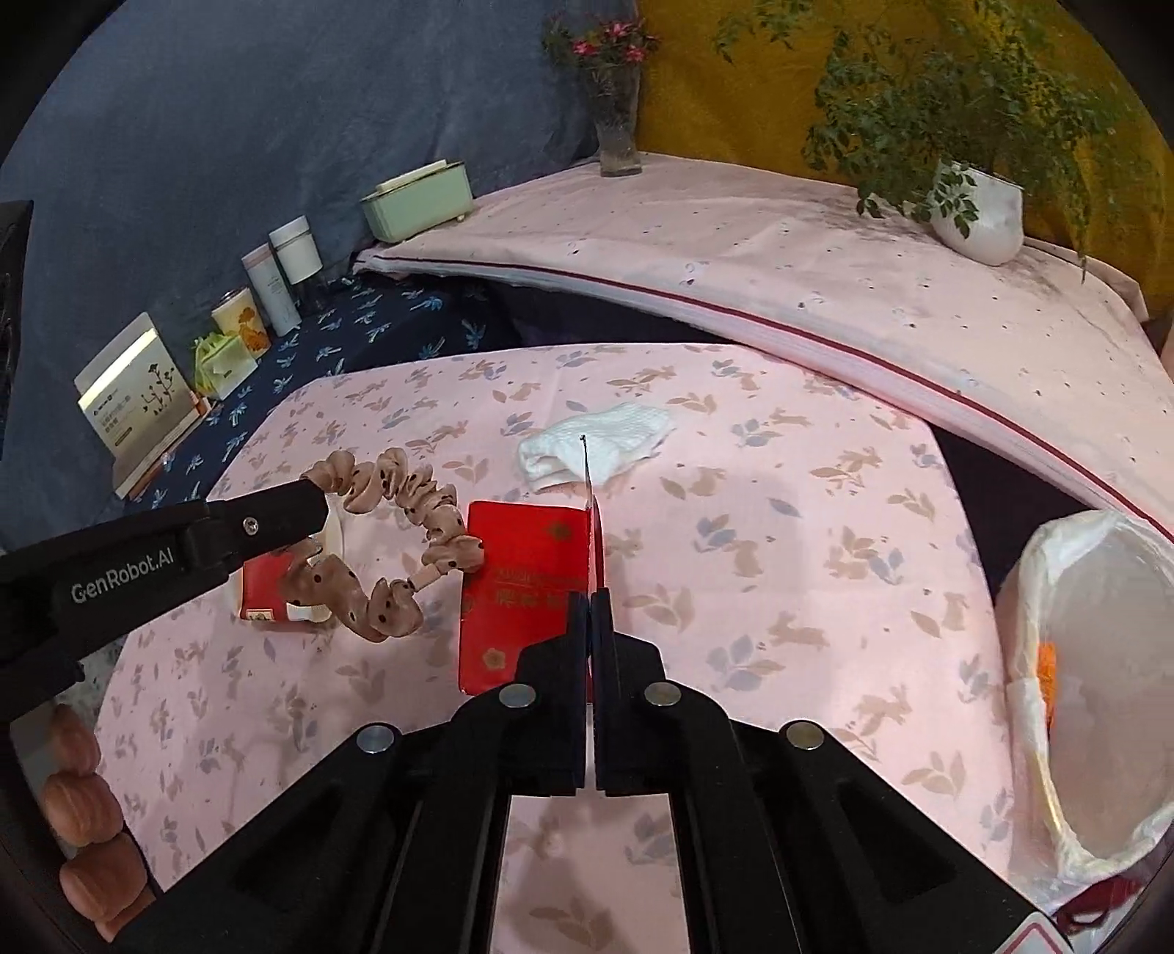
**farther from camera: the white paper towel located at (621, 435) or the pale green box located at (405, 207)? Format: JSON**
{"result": "pale green box"}

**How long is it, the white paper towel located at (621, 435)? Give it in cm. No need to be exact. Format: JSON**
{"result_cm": 10}

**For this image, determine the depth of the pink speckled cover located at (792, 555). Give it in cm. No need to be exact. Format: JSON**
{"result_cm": 22}

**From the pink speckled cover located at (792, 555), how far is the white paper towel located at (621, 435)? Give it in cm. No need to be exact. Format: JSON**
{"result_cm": 12}

